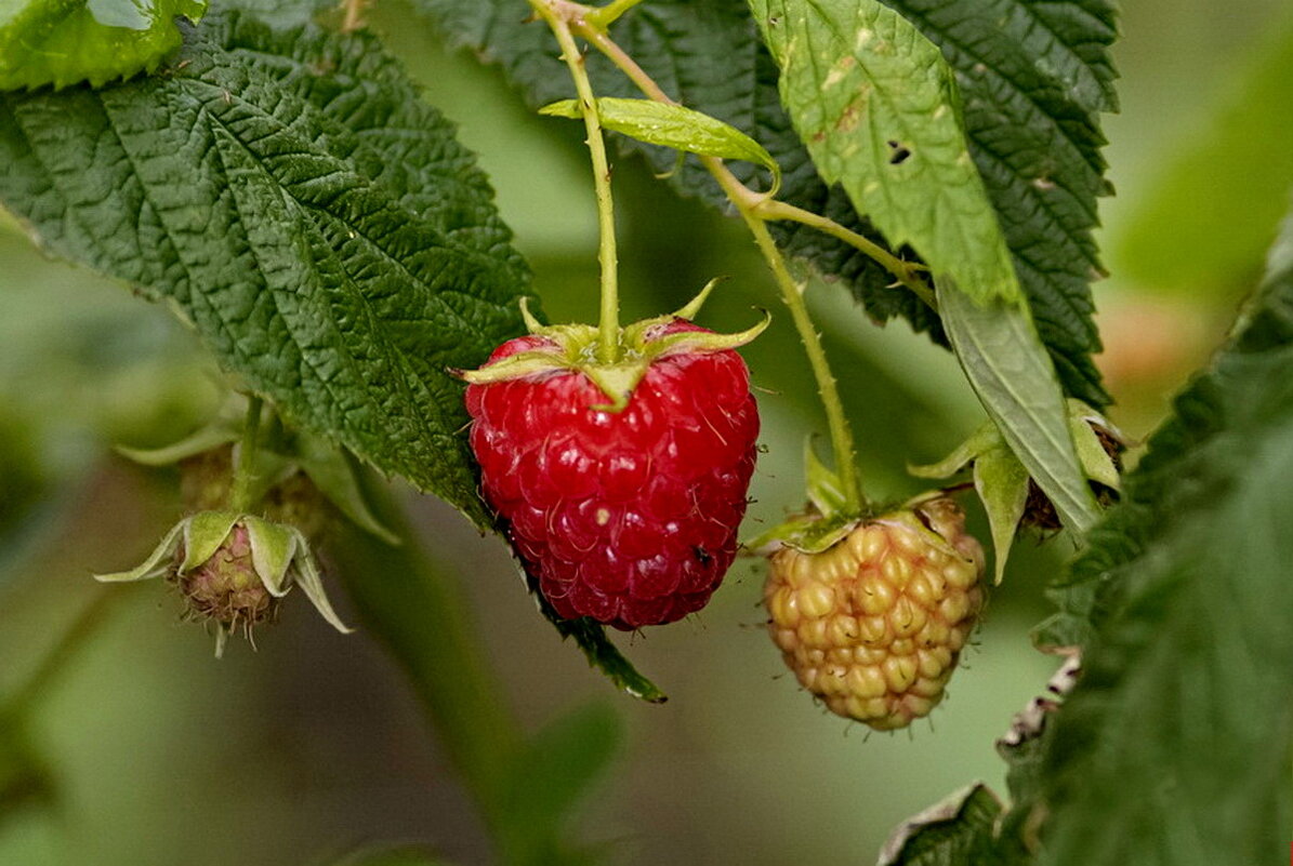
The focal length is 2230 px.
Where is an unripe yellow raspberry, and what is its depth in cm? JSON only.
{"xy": [880, 612], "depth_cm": 14.9}
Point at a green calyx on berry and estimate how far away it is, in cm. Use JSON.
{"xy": [625, 357], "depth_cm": 14.2}
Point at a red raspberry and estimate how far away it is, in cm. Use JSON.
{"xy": [620, 474], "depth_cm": 14.0}
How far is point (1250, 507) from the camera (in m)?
0.107
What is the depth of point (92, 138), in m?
0.141
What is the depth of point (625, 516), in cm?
14.1
